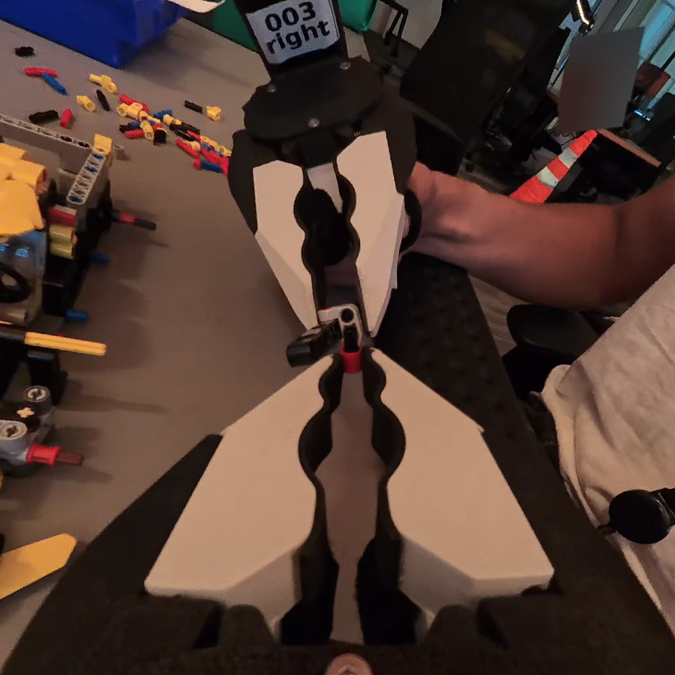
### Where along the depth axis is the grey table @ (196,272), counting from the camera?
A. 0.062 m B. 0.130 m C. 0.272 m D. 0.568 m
C.

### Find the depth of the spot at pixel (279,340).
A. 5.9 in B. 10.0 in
B.

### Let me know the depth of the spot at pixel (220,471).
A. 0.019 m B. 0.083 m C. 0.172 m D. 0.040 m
B.

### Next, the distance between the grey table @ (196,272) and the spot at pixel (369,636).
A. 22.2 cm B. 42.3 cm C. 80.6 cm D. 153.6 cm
A.

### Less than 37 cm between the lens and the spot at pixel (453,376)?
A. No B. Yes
B.

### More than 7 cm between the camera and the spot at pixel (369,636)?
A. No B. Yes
B.

